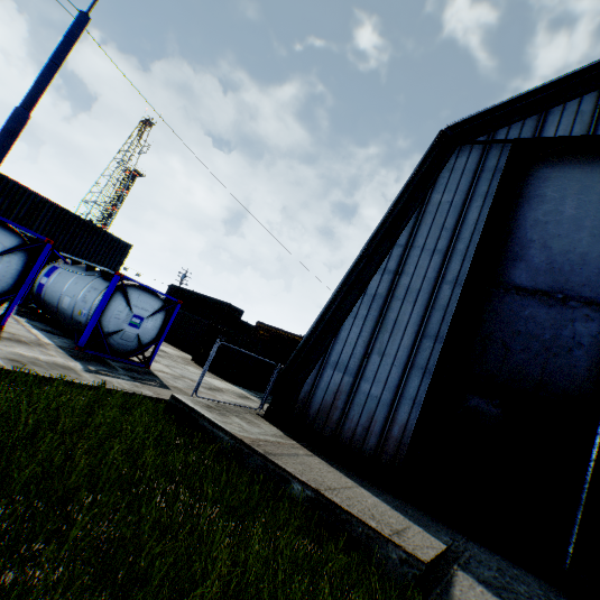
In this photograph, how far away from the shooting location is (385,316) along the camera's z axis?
10.8 metres

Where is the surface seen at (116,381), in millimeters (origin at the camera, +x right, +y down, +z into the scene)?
(-5240, 2355, 10371)

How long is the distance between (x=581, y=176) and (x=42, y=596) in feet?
43.9

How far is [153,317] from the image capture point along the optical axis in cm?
1450

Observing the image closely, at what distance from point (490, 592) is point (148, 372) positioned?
12140 mm

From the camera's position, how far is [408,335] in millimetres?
10200

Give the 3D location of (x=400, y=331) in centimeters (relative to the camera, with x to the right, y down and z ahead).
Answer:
(296, 93, 1038)

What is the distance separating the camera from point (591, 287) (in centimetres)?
873

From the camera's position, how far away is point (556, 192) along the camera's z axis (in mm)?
10007

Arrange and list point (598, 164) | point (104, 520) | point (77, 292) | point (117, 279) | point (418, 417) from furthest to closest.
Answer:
point (77, 292)
point (117, 279)
point (598, 164)
point (418, 417)
point (104, 520)

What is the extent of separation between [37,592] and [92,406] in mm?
5173

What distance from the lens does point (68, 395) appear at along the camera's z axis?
24.3 ft

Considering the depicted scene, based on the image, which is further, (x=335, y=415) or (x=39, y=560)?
(x=335, y=415)

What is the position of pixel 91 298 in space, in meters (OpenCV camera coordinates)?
(-7.68, -0.02, 13.43)

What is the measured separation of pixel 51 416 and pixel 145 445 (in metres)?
1.56

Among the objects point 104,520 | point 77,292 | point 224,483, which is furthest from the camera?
point 77,292

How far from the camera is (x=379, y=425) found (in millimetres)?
9691

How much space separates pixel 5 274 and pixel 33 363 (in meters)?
3.68

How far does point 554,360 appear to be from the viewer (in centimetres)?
857

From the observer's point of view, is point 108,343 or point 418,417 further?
point 108,343

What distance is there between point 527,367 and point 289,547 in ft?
23.8

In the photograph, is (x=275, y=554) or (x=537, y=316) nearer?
(x=275, y=554)

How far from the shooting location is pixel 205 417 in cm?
850
